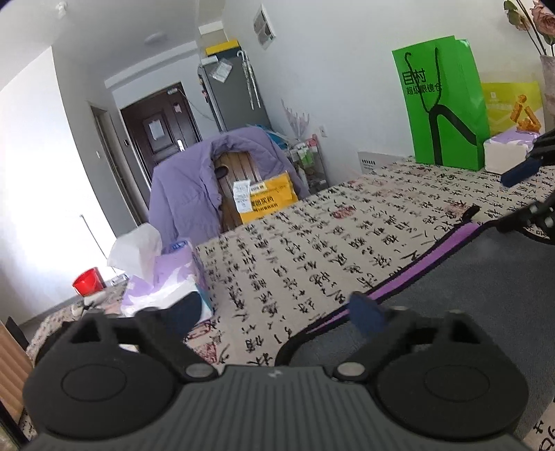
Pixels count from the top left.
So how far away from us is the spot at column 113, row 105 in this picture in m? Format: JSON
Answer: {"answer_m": 3.41}
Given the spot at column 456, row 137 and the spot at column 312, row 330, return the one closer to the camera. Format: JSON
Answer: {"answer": "spot at column 312, row 330"}
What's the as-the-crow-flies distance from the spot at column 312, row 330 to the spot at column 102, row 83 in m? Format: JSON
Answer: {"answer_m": 4.75}
